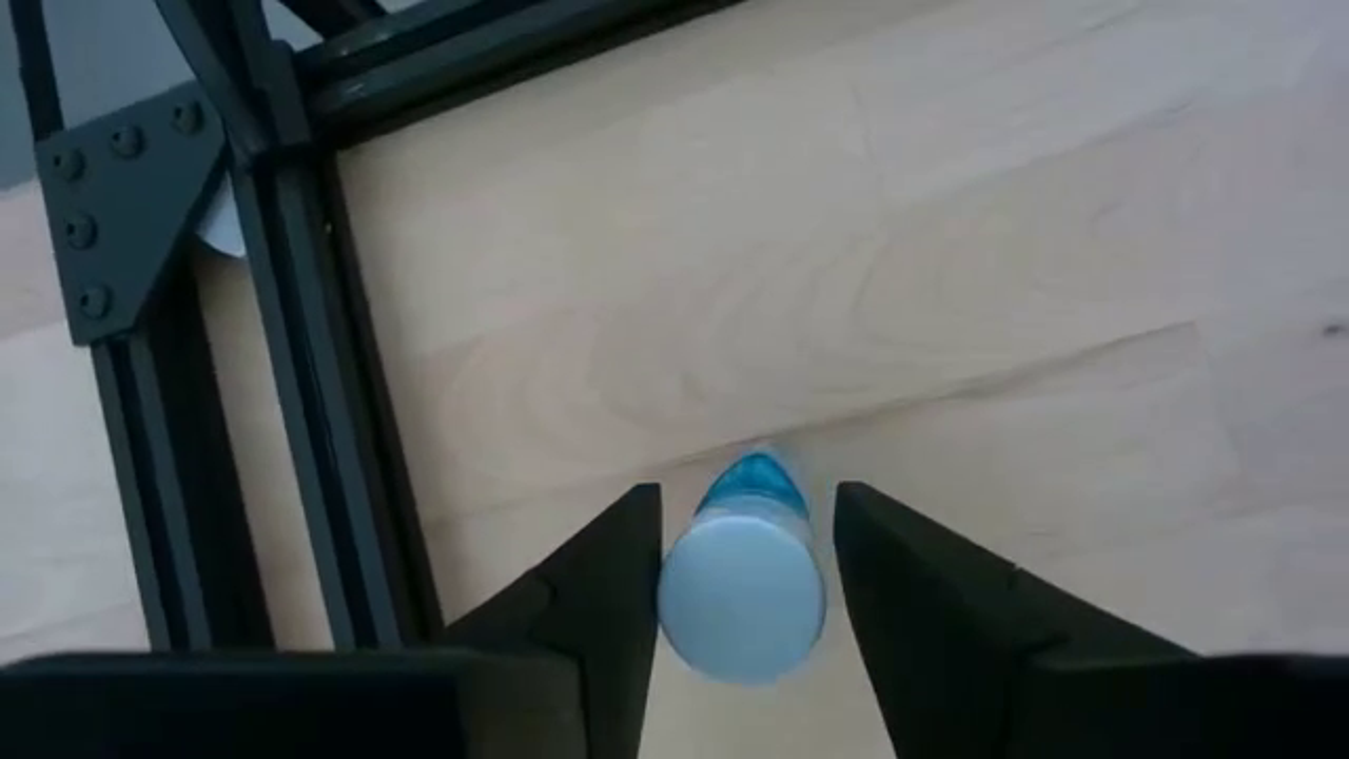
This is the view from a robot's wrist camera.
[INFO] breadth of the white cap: 22 mm
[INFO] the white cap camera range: 89 mm
